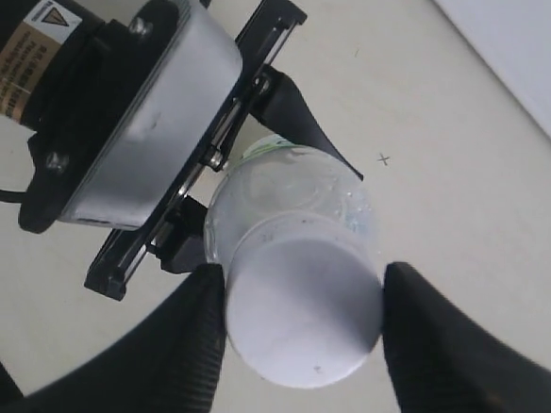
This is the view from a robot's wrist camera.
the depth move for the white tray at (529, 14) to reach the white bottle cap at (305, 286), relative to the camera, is closer
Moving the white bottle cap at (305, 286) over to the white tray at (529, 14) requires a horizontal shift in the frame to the right.
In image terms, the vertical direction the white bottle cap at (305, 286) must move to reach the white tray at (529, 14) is up.
